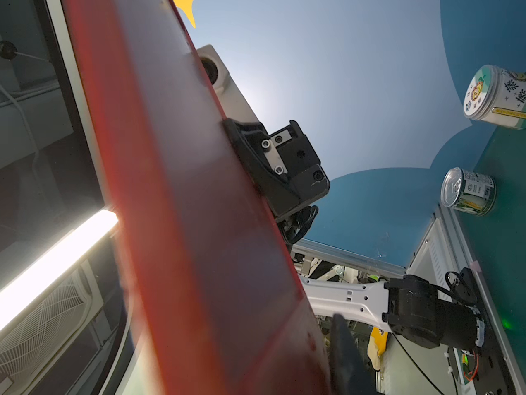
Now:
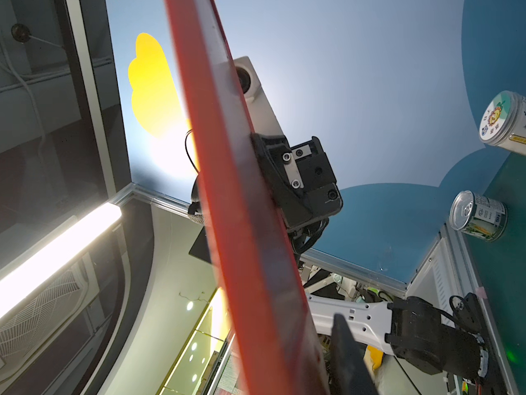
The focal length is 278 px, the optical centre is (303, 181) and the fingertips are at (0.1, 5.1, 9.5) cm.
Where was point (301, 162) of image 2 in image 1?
[282, 148]
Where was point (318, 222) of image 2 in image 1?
[307, 209]
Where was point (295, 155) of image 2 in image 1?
[275, 142]
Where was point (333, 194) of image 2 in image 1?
[319, 176]
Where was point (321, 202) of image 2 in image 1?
[307, 185]
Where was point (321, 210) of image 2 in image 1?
[308, 193]
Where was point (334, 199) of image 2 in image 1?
[320, 180]
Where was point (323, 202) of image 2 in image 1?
[310, 185]
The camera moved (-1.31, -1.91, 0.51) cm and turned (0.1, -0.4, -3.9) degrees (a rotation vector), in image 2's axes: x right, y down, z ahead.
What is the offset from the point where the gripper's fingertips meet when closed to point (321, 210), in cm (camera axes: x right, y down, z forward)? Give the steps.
In image 1: (308, 193)
Lens distortion: small, but non-square pixels can throw off triangulation
Estimated depth ~ 18.9 cm
Right of the camera ~ 1.3 cm
Down from the camera ~ 1.8 cm
From the fingertips = (right, down, depth) - fingertips = (1.3, 1.8, 18.9) - (0.1, 5.1, 9.5) = (1.2, -3.3, 9.4) cm
Is that point where the fingertips would close? no
